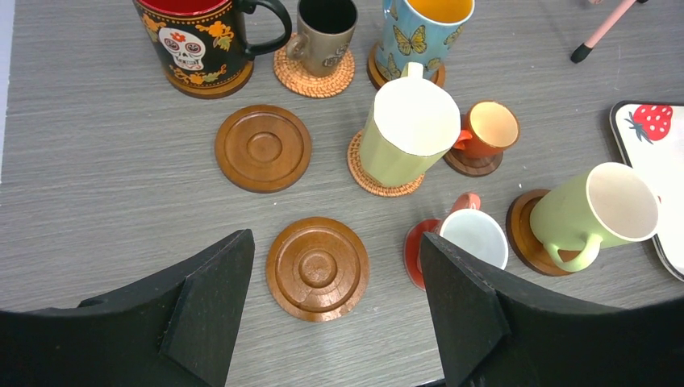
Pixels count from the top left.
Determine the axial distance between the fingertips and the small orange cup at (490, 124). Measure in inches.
Roughly 9.3in ahead of the tips.
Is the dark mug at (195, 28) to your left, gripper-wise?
Yes
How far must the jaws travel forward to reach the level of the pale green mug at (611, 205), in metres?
Something like 0.150m.
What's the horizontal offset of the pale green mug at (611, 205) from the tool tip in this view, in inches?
My estimate is 11.8in right.
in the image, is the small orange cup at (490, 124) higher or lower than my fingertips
The small orange cup at (490, 124) is higher in the image.
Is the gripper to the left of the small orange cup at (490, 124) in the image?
Yes
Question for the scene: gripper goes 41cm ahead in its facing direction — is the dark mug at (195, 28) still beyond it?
No
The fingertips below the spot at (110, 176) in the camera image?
Yes.
